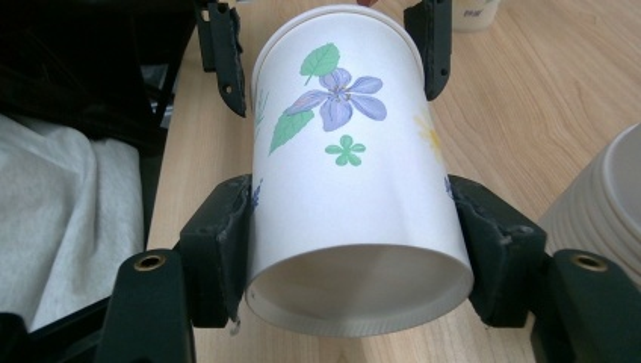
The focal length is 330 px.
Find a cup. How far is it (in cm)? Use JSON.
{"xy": [348, 174], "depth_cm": 6.9}
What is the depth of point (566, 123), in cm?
24.5
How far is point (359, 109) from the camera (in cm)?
7.8
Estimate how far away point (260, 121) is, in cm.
9.2
